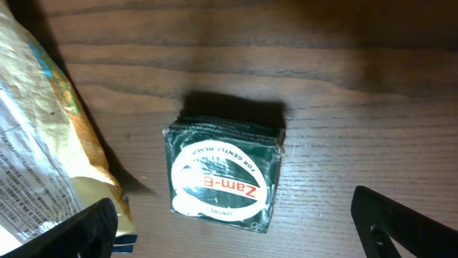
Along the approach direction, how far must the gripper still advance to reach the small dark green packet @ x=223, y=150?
1.2 in
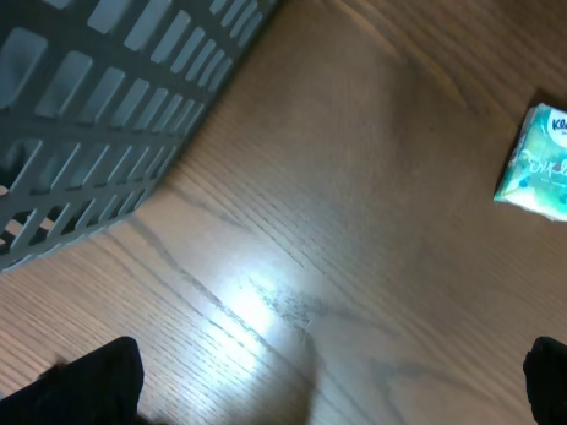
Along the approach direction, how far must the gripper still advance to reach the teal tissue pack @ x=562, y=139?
8.2 in
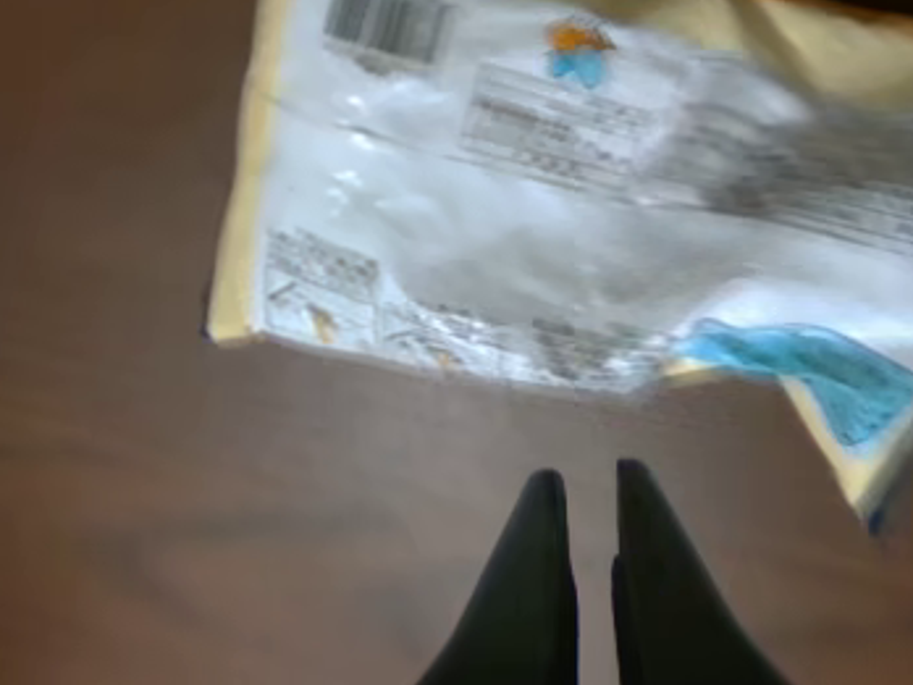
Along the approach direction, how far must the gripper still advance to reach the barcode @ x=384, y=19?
4.9 in
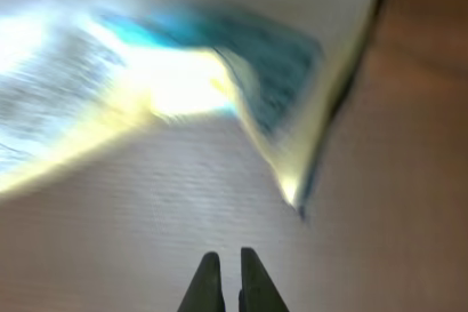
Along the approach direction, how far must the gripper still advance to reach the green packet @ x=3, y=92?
3.4 in
